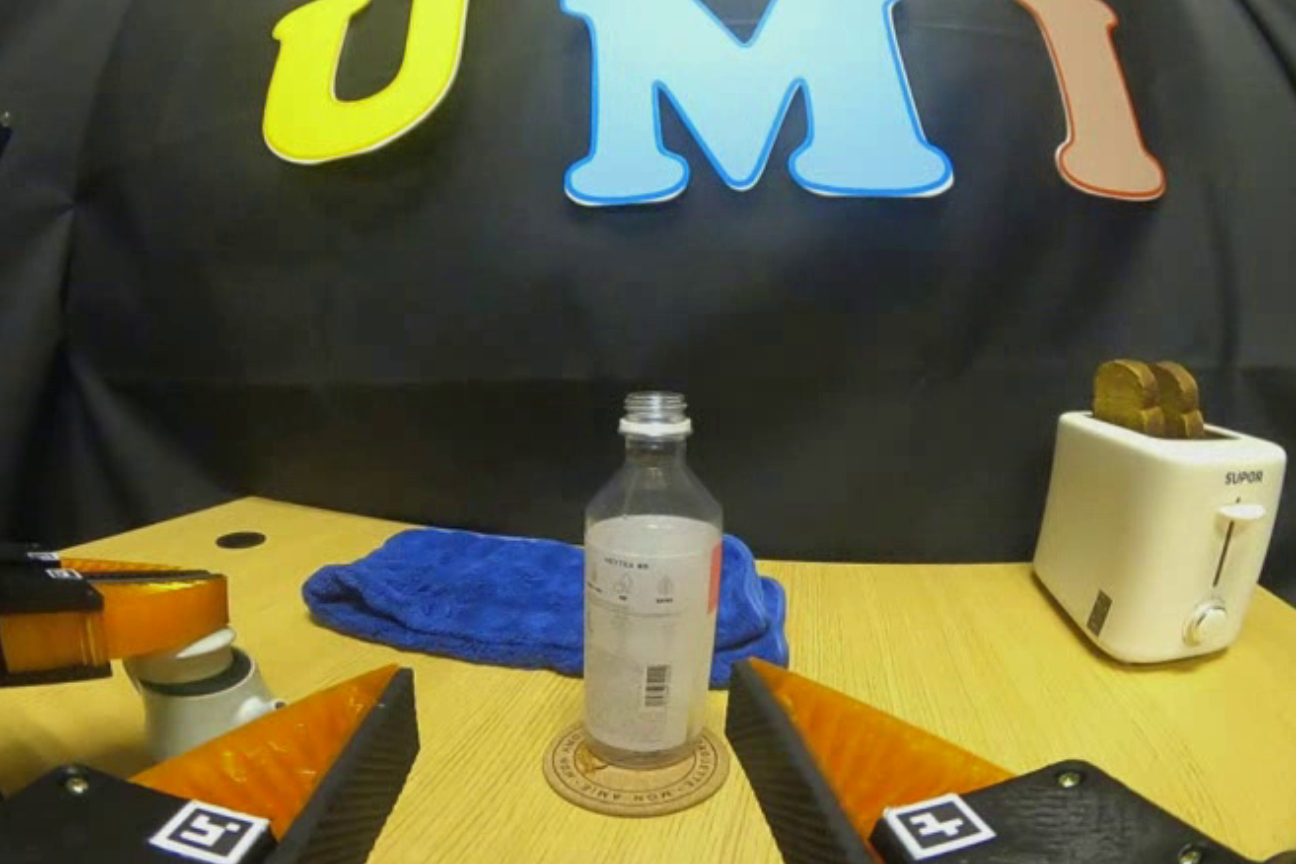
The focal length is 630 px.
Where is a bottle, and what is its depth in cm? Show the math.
Position in the image: (653, 513)
Edges: (584, 579), (719, 579)
Apparent size = 719 - 584 = 135 px
Real size: about 5.6 cm
Depth = focal length * real size / apparent size = 630 * 5.6 / 135 = 26.1 cm
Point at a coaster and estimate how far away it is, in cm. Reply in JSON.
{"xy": [610, 790], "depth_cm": 24.9}
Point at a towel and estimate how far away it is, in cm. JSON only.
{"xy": [470, 596], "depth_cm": 43.4}
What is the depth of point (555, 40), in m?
0.563
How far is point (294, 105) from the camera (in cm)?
67.8
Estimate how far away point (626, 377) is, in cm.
59.2
